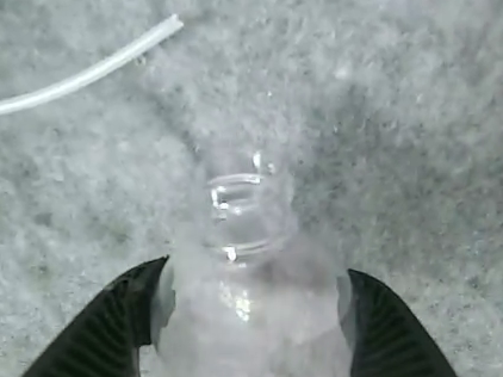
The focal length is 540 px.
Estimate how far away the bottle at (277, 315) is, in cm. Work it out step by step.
Real size ~ 4.4 cm
Endpoints: (153, 315), (353, 315)
Size in pixels = 353 - 153 = 200 px
Distance from the camera = focal length * real size / size in pixels = 540 * 4.4 / 200 = 11.9 cm
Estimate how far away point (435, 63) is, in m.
0.13
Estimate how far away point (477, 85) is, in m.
0.13
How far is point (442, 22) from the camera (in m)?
0.12
